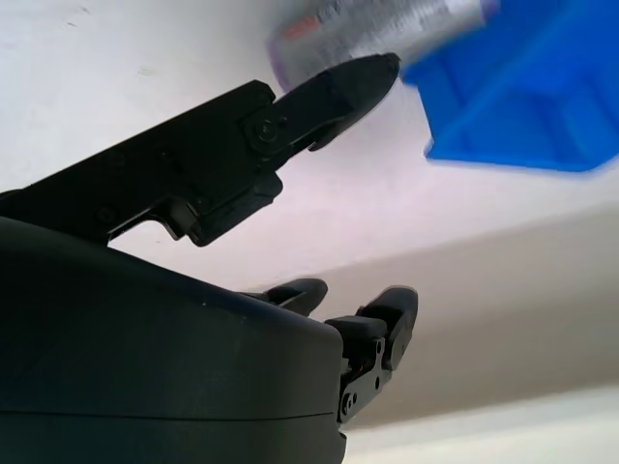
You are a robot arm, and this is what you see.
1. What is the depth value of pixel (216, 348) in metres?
0.064 m.
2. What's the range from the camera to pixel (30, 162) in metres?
0.275 m.
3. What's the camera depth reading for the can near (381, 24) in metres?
0.175 m.
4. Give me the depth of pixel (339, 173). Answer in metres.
0.314 m.
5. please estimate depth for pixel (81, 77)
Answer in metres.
0.222 m.
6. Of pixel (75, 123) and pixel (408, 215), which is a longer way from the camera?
Pixel (408, 215).
